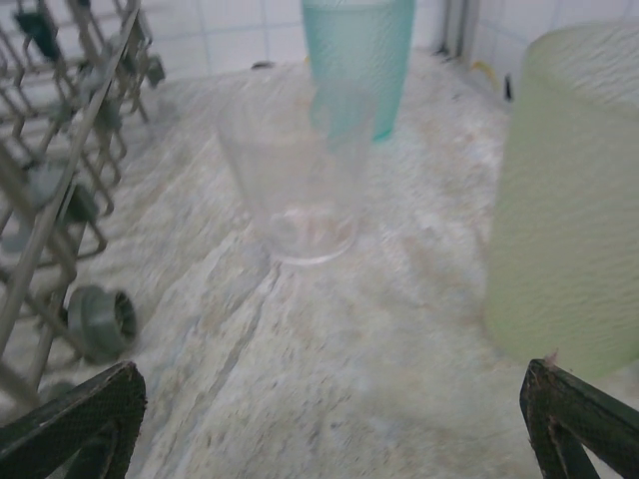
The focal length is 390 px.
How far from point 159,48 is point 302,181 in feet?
1.318

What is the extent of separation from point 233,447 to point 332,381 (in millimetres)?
46

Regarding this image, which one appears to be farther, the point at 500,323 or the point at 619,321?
the point at 500,323

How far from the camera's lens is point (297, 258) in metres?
0.208

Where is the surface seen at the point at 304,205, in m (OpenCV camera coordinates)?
(-0.009, -0.016, 0.177)

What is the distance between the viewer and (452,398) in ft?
0.504

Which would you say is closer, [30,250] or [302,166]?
[30,250]

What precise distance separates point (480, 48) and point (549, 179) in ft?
1.493

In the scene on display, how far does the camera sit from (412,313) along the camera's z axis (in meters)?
0.185

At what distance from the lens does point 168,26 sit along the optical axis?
0.447m

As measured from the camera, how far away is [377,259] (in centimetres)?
21.3

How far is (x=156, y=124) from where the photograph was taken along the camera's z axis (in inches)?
14.22

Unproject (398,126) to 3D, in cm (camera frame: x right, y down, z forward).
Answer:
(6.3, -9.5, 32.4)

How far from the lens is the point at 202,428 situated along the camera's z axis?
0.152m

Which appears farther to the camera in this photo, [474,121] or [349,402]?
[474,121]

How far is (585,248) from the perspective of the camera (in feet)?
0.341

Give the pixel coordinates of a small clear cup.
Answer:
[300, 170]

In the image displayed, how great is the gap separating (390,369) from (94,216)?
0.467 ft
